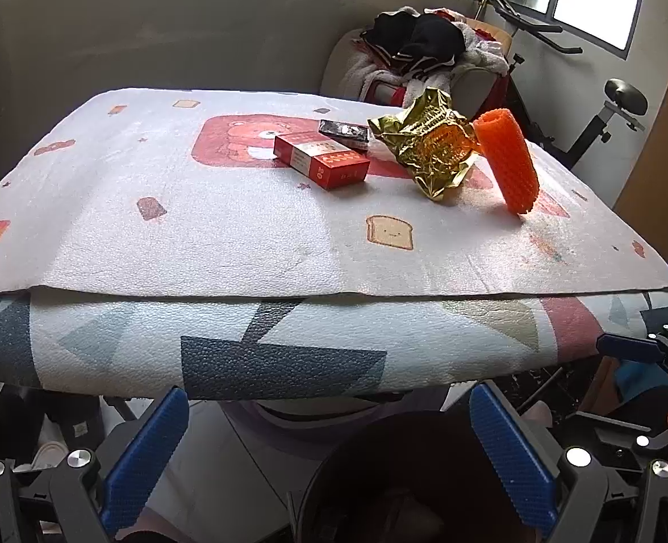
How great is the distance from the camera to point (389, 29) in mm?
1070

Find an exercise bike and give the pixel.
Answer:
(607,116)

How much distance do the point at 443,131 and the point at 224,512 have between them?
667 mm

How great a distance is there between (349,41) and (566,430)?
1.40 m

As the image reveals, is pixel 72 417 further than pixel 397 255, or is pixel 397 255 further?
pixel 72 417

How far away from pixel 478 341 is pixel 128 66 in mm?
1191

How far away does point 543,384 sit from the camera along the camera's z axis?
598 millimetres

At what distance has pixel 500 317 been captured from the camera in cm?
23.8

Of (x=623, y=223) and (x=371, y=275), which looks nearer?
(x=371, y=275)

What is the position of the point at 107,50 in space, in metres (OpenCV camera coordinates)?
(-0.688, -0.690, 0.742)

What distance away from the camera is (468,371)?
8.28 inches

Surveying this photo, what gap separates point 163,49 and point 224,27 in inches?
8.58

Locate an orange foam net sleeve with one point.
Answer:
(508,162)

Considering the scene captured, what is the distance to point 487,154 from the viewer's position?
340mm

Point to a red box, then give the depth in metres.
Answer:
[321,161], 0.312 metres

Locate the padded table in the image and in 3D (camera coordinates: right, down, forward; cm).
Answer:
(214, 224), at (-9.1, -3.6, 25.6)

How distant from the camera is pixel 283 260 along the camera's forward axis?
23.9cm

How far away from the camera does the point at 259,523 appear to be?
18.87 inches

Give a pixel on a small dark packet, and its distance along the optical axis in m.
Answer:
[342, 132], 0.401 m

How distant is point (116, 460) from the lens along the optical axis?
0.06 metres

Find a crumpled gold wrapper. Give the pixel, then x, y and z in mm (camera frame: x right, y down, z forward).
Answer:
(428,149), at (101, -131, 349)

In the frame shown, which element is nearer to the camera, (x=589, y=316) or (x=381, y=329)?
(x=381, y=329)

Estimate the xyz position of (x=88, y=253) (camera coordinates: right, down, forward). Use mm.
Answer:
(-176, -15, 207)
